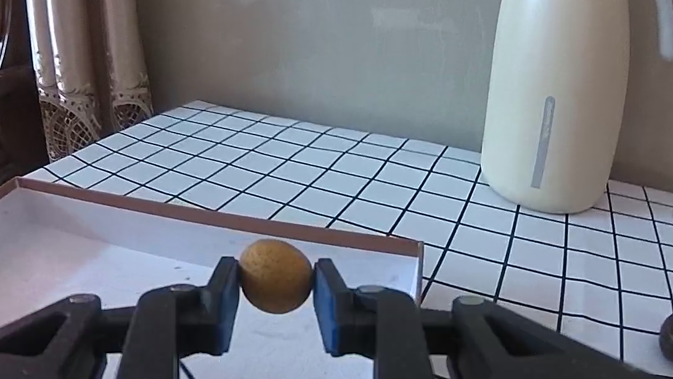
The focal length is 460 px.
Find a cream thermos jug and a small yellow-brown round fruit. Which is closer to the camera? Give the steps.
Cream thermos jug: at (563, 26), depth ≈ 30.3 cm
Small yellow-brown round fruit: at (275, 271), depth ≈ 12.7 cm
Comparison: 12.7 < 30.3
Closer: small yellow-brown round fruit
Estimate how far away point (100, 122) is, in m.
0.706
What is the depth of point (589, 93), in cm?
30.9
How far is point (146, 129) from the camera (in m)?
0.595
